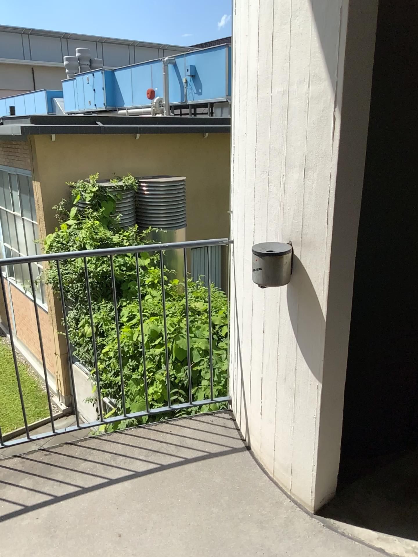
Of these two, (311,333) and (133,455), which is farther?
(133,455)

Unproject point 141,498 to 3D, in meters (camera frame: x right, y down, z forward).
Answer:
(-0.30, 1.01, 2.08)

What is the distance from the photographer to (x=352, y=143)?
1.59m

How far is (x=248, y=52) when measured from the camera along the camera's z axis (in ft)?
6.40

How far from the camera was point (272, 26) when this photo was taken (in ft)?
5.79

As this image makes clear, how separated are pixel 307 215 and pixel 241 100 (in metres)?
0.70

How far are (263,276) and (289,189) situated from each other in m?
0.35

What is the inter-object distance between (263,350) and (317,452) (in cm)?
48

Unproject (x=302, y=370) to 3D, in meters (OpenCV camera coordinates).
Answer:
(0.38, 0.39, 1.86)

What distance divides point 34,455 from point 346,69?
221cm

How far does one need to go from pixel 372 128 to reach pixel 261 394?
2.56 metres

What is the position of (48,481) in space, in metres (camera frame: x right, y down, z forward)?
(-0.75, 0.98, 2.18)

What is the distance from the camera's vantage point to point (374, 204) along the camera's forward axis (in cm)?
388

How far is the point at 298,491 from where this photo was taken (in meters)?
2.02

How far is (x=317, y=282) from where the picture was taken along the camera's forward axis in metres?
1.73

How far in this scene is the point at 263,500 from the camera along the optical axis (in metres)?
2.06

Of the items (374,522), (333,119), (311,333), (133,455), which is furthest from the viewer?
(133,455)

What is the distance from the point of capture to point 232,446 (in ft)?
7.86

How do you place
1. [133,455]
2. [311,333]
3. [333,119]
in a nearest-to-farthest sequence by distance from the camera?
[333,119], [311,333], [133,455]

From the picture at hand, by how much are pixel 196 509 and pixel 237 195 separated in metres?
1.41

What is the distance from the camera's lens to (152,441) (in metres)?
2.44

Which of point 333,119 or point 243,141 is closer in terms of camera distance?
point 333,119
